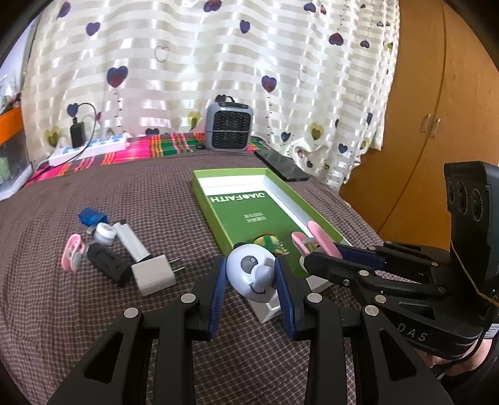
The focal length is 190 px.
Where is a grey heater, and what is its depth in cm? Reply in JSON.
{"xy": [229, 126], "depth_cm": 42.9}
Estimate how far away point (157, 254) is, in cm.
20.3
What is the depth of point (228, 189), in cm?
33.3
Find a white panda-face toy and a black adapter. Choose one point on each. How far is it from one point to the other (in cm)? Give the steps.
White panda-face toy: pixel (252, 277), depth: about 11.4 cm
Black adapter: pixel (107, 261), depth: about 15.8 cm
Difference across the image: about 15.2 cm
Depth difference = 15.8 - 11.4 = 4.4 cm
Distance = sqrt(difference across the image^2 + depth difference^2) = sqrt(15.2^2 + 4.4^2) = 15.8 cm
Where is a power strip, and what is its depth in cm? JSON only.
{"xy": [89, 149], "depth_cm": 35.2}
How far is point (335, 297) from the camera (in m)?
0.198
